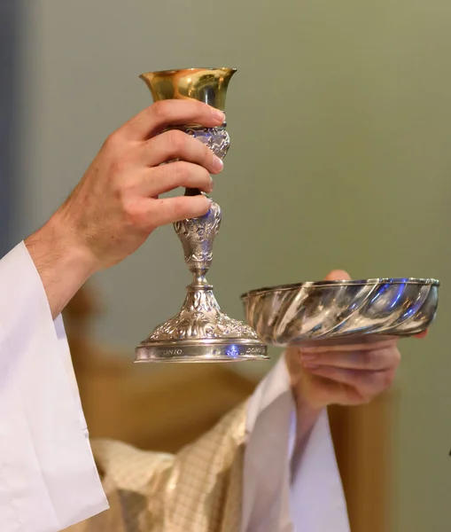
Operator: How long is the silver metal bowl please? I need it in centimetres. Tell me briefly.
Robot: The span of the silver metal bowl along its longest direction is 15.7 centimeters.
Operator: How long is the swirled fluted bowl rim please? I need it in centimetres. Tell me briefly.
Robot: The span of the swirled fluted bowl rim along its longest direction is 15.8 centimeters.
